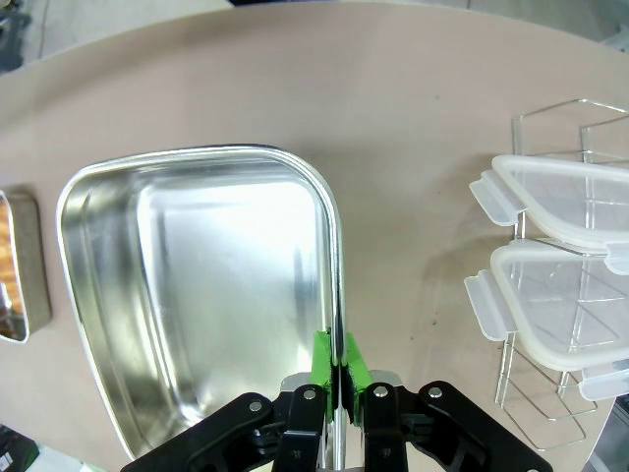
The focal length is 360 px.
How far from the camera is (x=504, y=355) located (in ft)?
1.059

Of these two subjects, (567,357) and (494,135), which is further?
(494,135)

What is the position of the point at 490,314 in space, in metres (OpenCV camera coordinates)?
(0.114, 0.045, 0.210)

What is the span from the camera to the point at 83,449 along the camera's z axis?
16.06 inches

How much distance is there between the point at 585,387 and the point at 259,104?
0.330 metres

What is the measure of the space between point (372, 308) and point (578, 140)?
0.890 ft

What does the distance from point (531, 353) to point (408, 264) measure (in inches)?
5.97

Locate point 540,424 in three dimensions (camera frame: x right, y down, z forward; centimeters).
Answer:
(27.4, 21.8, 33.5)

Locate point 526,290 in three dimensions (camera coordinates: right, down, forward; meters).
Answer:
(0.209, 0.045, 0.309)

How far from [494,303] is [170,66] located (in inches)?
13.80

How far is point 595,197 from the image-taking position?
285 millimetres

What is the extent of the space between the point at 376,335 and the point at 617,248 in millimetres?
230

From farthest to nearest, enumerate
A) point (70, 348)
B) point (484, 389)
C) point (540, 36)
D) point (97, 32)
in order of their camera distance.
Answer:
point (97, 32) → point (70, 348) → point (484, 389) → point (540, 36)

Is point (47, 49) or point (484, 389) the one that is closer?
point (484, 389)

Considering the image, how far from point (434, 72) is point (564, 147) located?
0.150 meters

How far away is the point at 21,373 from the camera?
39.3cm

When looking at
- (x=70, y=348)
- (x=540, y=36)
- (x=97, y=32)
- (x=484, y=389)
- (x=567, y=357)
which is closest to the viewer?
(x=567, y=357)

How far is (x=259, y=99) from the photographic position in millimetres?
302

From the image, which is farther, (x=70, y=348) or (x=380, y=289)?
(x=70, y=348)

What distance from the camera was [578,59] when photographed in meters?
0.263

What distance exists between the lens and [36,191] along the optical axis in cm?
33.7

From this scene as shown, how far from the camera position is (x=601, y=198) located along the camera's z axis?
285 millimetres

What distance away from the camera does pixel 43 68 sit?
31.0 cm
